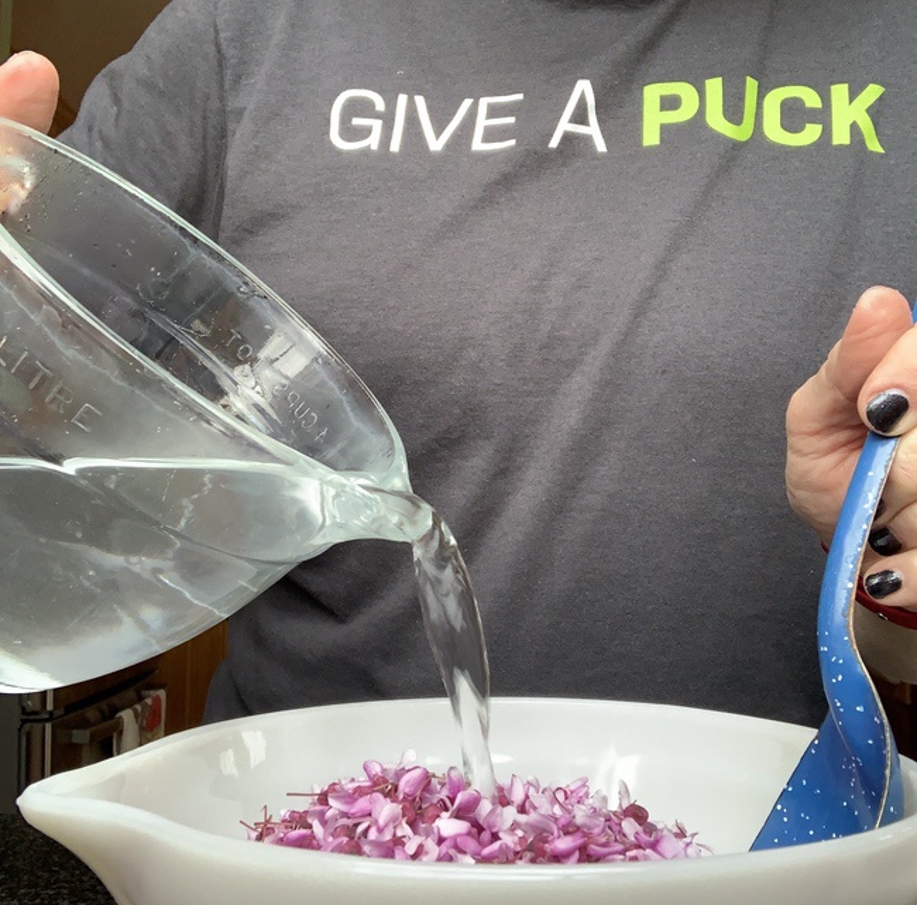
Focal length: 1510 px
What's the end-to-end length of the pile of purple flowers?
Answer: Roughly 15.3 cm.
